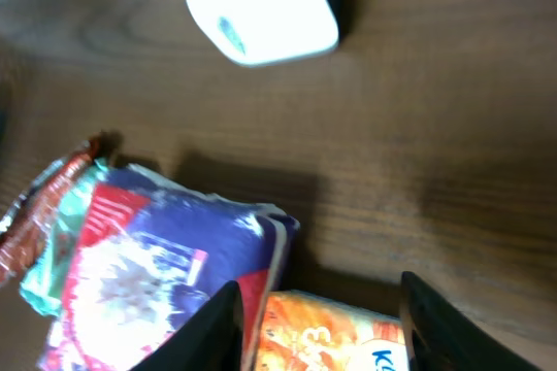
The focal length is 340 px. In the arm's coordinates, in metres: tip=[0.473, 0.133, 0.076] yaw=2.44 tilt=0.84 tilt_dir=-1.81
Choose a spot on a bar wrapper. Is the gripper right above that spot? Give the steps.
Bar wrapper: at (323, 335)
Spot straight below the gripper: (387, 299)
Offset right in the image ≈ -0.020 m
Offset up in the image ≈ -0.014 m
Image right, in the arm's axes = (cos(yaw), sin(yaw)) = (cos(2.44), sin(2.44)) = (-0.764, 0.645)
Image up, in the arm's axes = (-sin(yaw), cos(yaw)) = (-0.645, -0.764)
Move = offset right × image right + offset up × image up = -0.020 × (-0.764, 0.645) + (-0.014) × (-0.645, -0.764) = (0.024, -0.002) m
Target = tip + move = (0.473, 0.133) + (0.024, -0.002) = (0.497, 0.131) m
Distance to move = √(0.024² + (-0.002)²) = 0.024 m
Lined up (within 0.02 m)? 0.024 ≥ 0.02, so no
